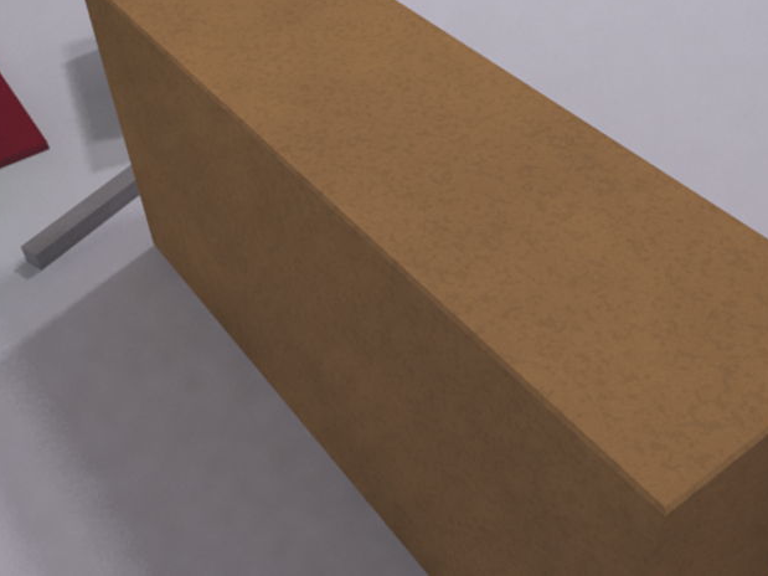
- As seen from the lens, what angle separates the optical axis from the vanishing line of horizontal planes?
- 47 degrees.
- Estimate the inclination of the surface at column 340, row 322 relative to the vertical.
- 0 degrees.
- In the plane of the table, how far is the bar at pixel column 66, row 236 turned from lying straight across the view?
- 55 degrees.
